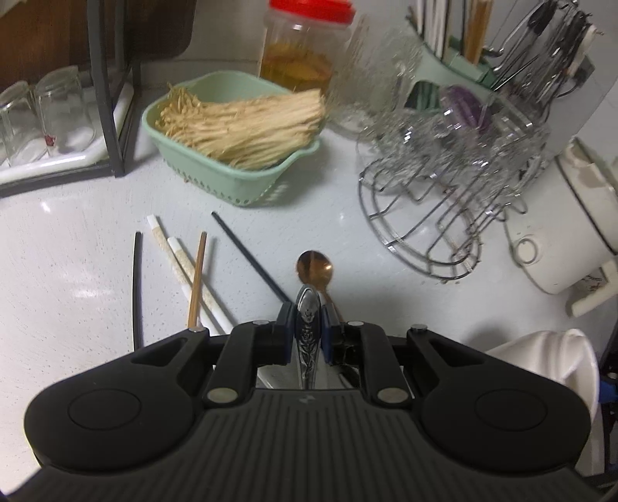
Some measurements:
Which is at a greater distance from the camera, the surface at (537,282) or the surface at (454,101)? surface at (537,282)
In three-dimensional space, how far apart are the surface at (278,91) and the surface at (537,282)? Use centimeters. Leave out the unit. 41.1
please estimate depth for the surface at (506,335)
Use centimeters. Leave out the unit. 25.4
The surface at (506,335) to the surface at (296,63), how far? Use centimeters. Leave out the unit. 36.9
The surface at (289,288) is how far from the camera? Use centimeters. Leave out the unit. 21.9
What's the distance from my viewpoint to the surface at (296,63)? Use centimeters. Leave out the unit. 25.7
